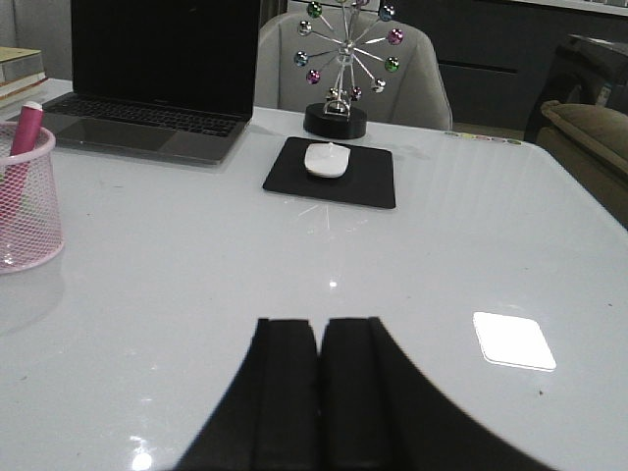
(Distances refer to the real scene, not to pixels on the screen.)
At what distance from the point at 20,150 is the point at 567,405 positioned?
1.504ft

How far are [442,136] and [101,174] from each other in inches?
21.94

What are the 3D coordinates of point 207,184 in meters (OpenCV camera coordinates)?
(-0.124, -0.047, 0.579)

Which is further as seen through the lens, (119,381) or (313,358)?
(119,381)

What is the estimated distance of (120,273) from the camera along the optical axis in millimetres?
410

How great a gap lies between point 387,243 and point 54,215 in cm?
31.3

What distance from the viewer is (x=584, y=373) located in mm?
367

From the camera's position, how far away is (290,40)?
1.007 meters

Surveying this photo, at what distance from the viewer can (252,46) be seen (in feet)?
2.505

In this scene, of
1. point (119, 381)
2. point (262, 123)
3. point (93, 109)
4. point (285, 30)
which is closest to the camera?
point (119, 381)

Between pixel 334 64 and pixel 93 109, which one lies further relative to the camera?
pixel 334 64

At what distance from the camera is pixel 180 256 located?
0.441 meters

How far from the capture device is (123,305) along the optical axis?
14.73 inches

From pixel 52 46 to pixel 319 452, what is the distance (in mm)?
1296

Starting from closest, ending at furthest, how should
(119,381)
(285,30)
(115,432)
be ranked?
(115,432) < (119,381) < (285,30)

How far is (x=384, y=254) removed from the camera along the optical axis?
19.00 inches

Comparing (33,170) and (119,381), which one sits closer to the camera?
(119,381)

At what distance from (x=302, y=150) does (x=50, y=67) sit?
0.786 meters

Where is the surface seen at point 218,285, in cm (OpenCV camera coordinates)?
(-7.8, 5.2, 41.0)

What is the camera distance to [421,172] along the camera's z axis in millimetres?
693

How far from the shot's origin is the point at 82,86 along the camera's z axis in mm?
801

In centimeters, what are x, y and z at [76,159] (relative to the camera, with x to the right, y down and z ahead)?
(-28.9, -8.0, 59.9)

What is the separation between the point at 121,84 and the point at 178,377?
2.035 ft
